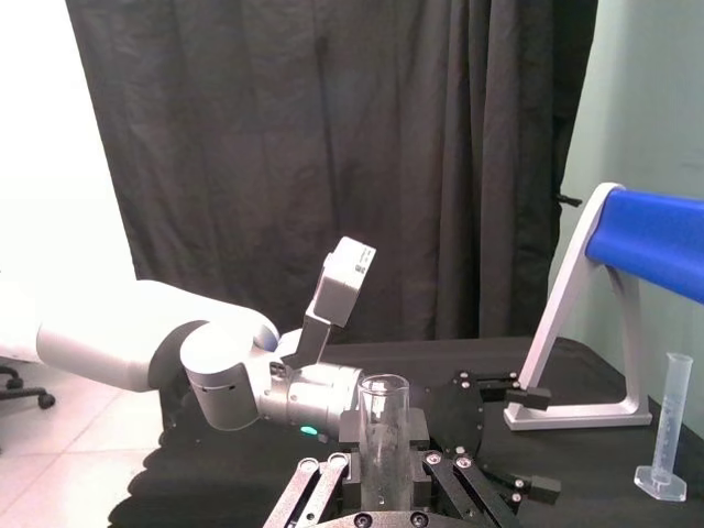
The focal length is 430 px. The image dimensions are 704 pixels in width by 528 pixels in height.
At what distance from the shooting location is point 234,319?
1.266 feet

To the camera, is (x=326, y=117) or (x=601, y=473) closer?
(x=601, y=473)

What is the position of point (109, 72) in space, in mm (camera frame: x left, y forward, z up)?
(675, 1174, 545)

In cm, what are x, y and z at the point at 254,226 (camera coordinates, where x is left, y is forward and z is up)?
(28.5, 121.5, 12.6)

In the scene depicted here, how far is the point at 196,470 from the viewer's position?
0.452 metres

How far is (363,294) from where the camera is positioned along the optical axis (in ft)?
3.955

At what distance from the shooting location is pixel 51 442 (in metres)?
1.667

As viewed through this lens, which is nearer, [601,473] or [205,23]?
[601,473]

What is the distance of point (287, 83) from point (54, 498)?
1.489 meters

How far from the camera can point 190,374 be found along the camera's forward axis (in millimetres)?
344

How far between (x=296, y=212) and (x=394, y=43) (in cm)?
48.6

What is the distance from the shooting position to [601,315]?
1.154 metres

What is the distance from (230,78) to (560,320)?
101.9 cm

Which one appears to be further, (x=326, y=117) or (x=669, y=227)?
(x=326, y=117)

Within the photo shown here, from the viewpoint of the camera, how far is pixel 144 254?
1.283 m

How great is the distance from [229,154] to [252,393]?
0.955 m

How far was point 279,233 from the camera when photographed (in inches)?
47.52

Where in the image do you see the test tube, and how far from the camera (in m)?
(384, 435), 0.144 m
